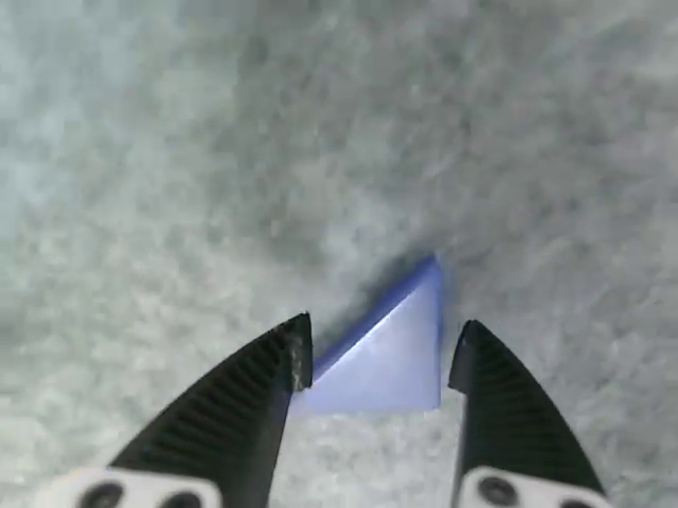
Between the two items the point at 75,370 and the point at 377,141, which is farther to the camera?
the point at 75,370

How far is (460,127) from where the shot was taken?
10.7 cm

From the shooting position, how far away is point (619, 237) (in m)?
0.115

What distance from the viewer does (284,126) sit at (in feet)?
0.362

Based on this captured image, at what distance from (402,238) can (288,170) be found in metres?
0.033

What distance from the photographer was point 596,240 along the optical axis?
116 millimetres

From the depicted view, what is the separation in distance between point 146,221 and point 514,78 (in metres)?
0.094

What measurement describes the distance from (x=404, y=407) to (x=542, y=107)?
8.5 centimetres

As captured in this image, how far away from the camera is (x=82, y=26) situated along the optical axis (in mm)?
104

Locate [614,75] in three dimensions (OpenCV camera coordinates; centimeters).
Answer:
(5.8, -3.6, 10.0)

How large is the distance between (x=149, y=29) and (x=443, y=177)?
72 mm

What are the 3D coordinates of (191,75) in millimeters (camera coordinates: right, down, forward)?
(-31, -38, 107)

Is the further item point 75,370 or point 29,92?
point 75,370

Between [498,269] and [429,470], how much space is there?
0.077 m

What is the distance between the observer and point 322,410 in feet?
0.456

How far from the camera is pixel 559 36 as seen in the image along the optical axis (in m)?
0.097

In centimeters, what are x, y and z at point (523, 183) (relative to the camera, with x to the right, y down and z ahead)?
(4.4, -1.5, 11.1)

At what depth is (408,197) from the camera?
11.5cm

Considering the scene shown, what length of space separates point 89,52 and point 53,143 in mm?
25

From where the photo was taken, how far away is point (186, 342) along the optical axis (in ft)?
0.463

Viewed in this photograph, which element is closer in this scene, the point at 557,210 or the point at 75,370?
the point at 557,210
